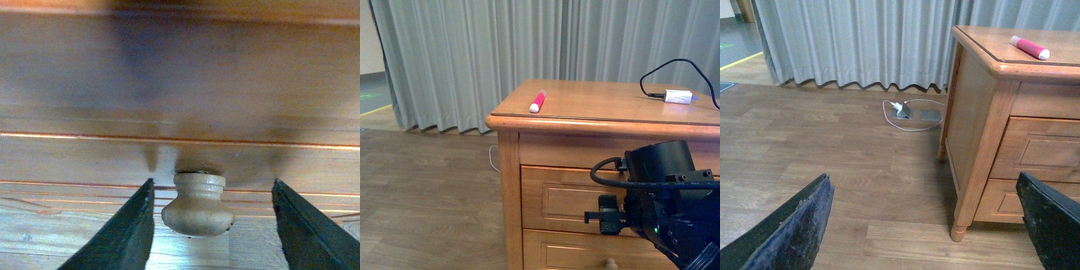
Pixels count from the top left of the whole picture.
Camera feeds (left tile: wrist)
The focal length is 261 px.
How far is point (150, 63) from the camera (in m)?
0.04
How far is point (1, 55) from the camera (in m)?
0.04
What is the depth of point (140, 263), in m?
0.08
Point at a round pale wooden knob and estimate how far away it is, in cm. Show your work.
Pixel: (197, 204)
Edges: (198, 170), (198, 236)
Size in pixels = 236 − 170 = 66 px
True size ≈ 2.2 cm
Distance = focal length × true size ÷ size in pixels = 261 × 2.2 ÷ 66 = 8.7 cm
